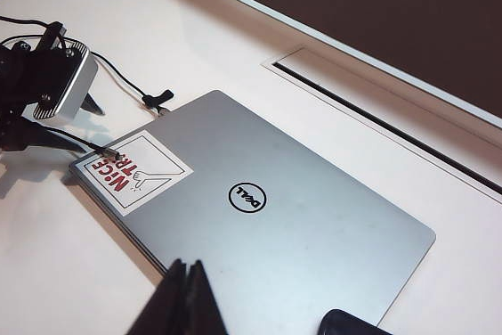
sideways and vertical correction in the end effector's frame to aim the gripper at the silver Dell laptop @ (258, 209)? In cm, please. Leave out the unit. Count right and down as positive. [3.5, 21.4]
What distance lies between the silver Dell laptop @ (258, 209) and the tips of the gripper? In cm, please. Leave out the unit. 32.6
